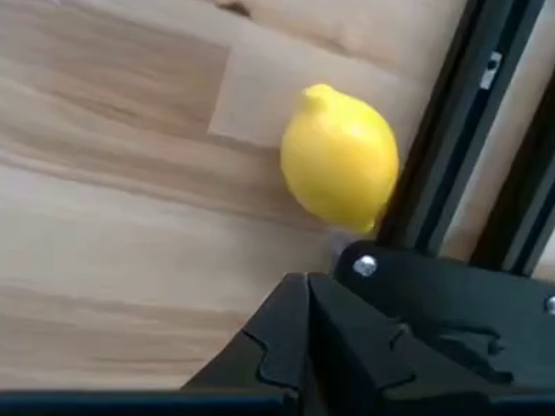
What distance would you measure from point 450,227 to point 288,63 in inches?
4.66

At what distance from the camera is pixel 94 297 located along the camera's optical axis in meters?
0.212

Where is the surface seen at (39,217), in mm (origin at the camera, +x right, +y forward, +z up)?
(-102, 195, -4)

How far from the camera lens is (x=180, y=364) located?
0.769ft

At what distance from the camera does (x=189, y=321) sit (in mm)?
228

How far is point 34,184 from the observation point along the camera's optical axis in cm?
19.0

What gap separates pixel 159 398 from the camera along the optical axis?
3.5cm

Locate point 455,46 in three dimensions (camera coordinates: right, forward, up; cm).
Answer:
(7.8, 20.5, 7.1)

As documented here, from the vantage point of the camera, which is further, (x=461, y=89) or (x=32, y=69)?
(x=461, y=89)

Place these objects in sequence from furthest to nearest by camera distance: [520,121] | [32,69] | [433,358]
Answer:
1. [520,121]
2. [32,69]
3. [433,358]

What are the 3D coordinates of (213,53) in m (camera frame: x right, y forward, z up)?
(-0.027, 0.190, 0.064)

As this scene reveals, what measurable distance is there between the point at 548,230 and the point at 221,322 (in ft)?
0.576

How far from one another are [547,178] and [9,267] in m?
0.256

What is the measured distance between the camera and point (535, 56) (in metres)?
0.220

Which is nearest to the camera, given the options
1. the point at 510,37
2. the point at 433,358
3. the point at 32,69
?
the point at 433,358

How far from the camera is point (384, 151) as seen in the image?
180mm

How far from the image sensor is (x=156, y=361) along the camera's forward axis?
0.757 feet

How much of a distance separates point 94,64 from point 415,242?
16.2cm

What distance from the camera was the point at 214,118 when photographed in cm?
19.9

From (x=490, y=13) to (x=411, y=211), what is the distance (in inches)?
3.57

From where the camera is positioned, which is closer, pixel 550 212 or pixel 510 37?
pixel 510 37

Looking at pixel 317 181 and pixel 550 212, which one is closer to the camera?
pixel 317 181
